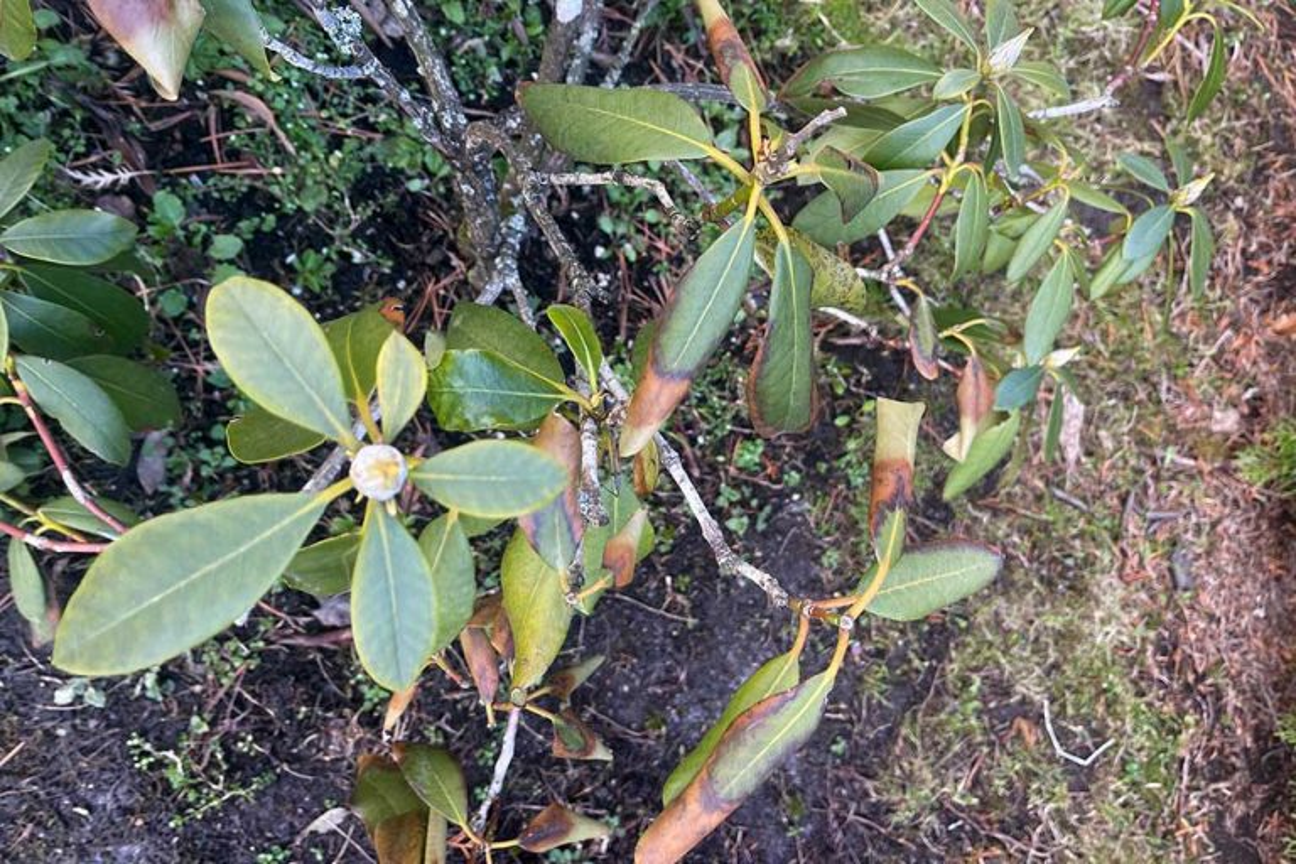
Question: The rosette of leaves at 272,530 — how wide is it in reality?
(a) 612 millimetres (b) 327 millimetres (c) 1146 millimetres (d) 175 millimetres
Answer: d

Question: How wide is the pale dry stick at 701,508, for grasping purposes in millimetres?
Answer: 6 millimetres

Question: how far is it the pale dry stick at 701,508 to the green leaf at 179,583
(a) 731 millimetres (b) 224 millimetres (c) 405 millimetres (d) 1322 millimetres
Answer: b

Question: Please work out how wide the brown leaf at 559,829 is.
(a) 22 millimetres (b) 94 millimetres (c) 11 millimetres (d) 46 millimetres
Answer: a

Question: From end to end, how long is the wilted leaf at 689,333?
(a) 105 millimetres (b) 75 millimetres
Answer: a

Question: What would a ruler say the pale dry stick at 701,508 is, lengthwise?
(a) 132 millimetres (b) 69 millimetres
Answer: a

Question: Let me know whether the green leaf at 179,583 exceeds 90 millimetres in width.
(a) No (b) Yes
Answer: a

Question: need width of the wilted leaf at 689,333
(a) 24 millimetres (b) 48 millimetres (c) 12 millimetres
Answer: a

